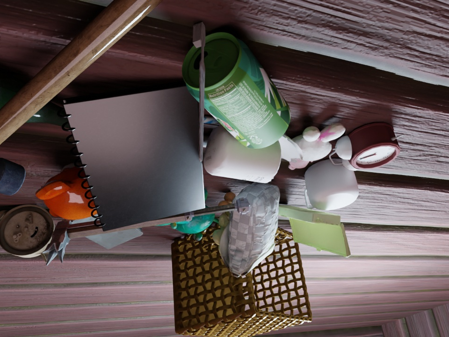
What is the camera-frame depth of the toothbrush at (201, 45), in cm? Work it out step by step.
Edge pixels: (199, 22), (199, 160)
Physical span parallel to the image plane: about 13.7 cm
Span in pixels = 160 - 22 = 138 px
Focal length: about 430 px
Depth = focal length * physical span / span in pixels = 430 * 13.7 / 138 = 42.7 cm
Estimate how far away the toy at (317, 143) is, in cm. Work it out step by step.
Edge pixels: (289, 161), (342, 134)
Physical span parallel to the image plane: about 9.7 cm
Span in pixels = sqrt((342 - 289)^2 + (161 - 134)^2) = 59 px
Depth = focal length * physical span / span in pixels = 430 * 9.7 / 59 = 70.7 cm
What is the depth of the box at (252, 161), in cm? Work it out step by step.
Edge pixels: (207, 142), (300, 157)
Physical span parallel to the image plane: about 14.2 cm
Span in pixels = sqrt((300 - 207)^2 + (157 - 142)^2) = 94 px
Depth = focal length * physical span / span in pixels = 430 * 14.2 / 94 = 65.0 cm
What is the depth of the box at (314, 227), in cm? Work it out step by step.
Edge pixels: (279, 205), (349, 254)
Physical span parallel to the image plane: about 17.2 cm
Span in pixels = sqrt((349 - 279)^2 + (254 - 205)^2) = 85 px
Depth = focal length * physical span / span in pixels = 430 * 17.2 / 85 = 87.0 cm
